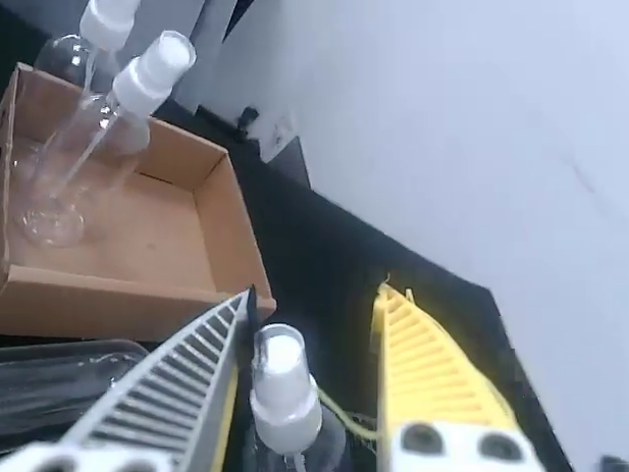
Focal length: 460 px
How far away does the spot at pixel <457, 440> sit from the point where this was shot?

7.5 cm, roughly.

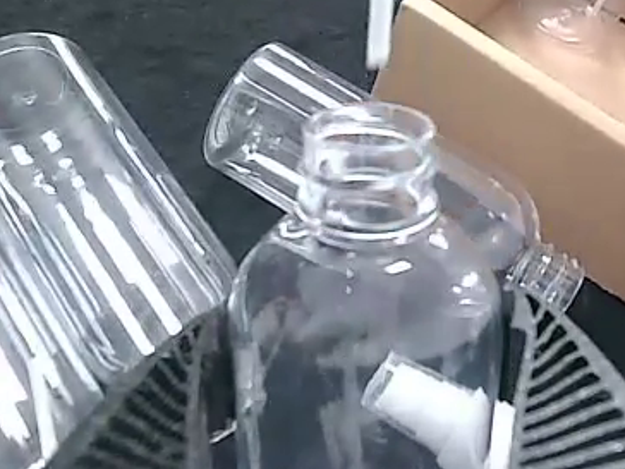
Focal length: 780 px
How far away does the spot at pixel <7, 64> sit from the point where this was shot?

21.4 cm, roughly.

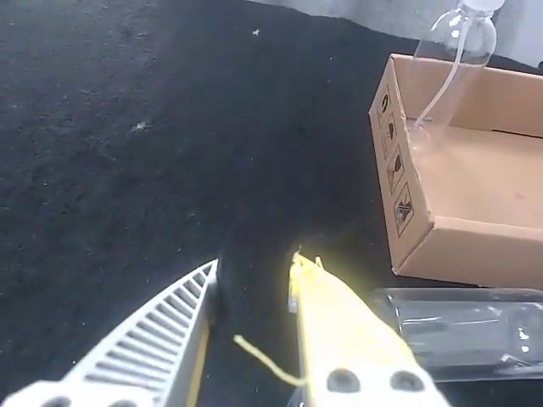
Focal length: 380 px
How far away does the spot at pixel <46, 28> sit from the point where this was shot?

33.1 cm, roughly.

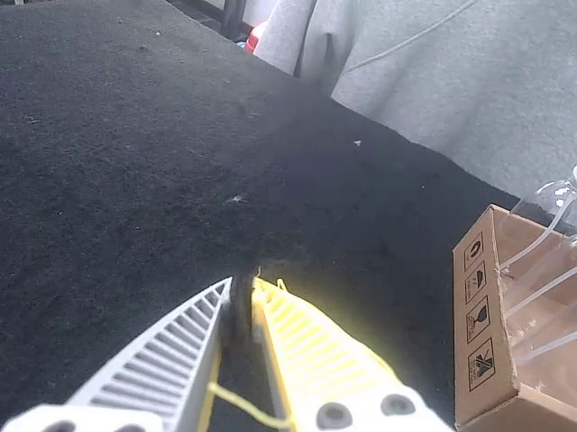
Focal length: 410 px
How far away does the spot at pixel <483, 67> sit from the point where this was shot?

56.2 cm, roughly.

